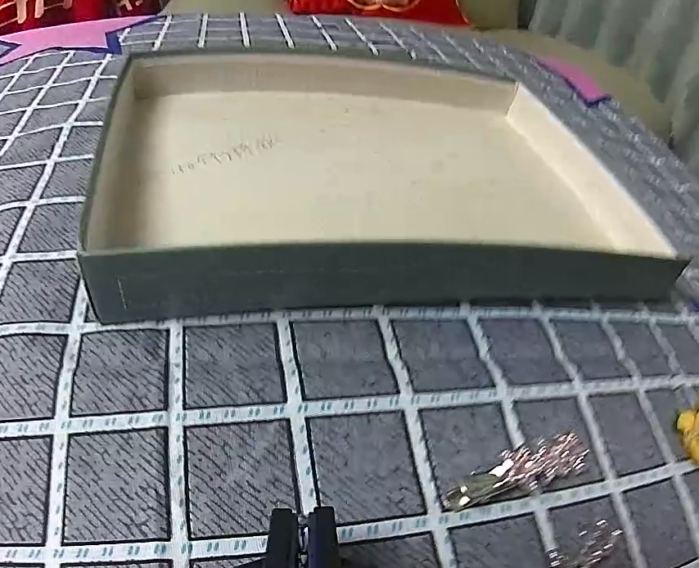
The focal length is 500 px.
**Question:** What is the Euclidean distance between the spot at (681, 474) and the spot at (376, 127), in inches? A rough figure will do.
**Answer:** As the crow flies, the spot at (681, 474) to the spot at (376, 127) is 10 in.

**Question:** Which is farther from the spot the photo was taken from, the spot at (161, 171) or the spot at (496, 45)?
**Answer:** Depth comparison of the spot at (161, 171) and the spot at (496, 45): the farther is the spot at (496, 45).

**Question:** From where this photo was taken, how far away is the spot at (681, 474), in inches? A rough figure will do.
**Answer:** The depth at the spot at (681, 474) is 7 in.

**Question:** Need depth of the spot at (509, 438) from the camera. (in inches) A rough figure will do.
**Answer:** Seen from the camera, the spot at (509, 438) lies at a depth of 7 in.

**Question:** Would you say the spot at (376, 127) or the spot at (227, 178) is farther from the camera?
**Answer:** Of the two, the spot at (376, 127) and the spot at (227, 178), the farther is the spot at (376, 127).

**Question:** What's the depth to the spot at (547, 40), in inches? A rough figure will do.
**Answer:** In camera coordinates, the spot at (547, 40) has a depth of 41 in.

